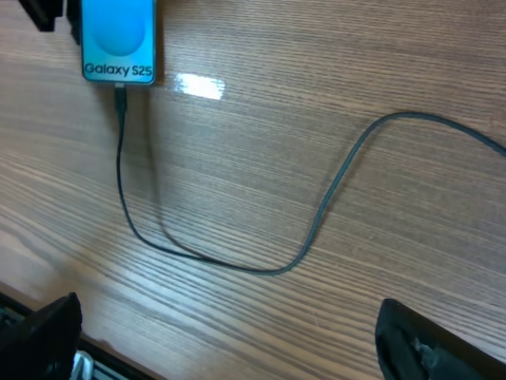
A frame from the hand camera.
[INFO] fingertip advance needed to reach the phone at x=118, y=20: 30 cm
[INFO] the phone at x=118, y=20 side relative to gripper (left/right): left
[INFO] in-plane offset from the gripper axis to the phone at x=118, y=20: 11 cm left and 8 cm up
